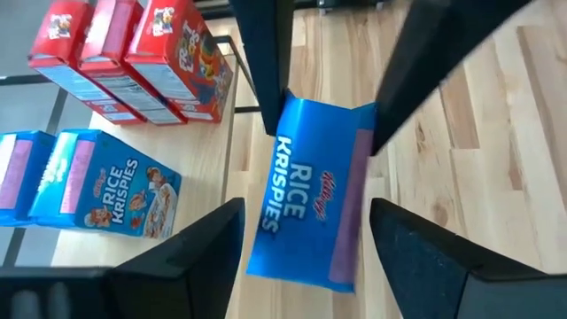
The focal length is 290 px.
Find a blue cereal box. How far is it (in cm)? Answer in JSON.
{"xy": [109, 190], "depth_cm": 22.9}
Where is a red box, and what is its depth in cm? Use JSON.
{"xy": [104, 66], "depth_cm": 24.3}
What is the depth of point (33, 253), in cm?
147.1
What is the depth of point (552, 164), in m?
0.402
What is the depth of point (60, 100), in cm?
178.0
